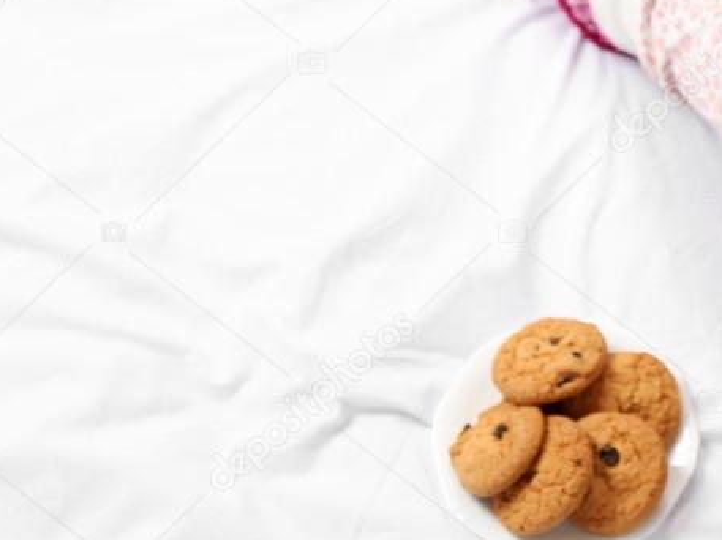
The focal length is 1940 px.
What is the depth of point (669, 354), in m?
1.176
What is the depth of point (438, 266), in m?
1.201
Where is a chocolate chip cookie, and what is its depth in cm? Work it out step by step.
Pixel: (621, 472)
Endpoints: (612, 534), (631, 414)
Apparent span = sqrt((631 - 612)^2 + (534 - 414)^2) = 121 px
Physical span ≈ 6.9 cm
Depth = focal length * physical span / apparent span = 1940 * 6.9 / 121 = 110.6 cm
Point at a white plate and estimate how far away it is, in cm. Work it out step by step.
Pixel: (563, 536)
Endpoints: (430, 436), (669, 510)
Apparent span = sqrt((669 - 430)^2 + (510 - 436)^2) = 250 px
Physical span ≈ 14.6 cm
Depth = focal length * physical span / apparent span = 1940 * 14.6 / 250 = 113.3 cm
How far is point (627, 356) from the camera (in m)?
1.153
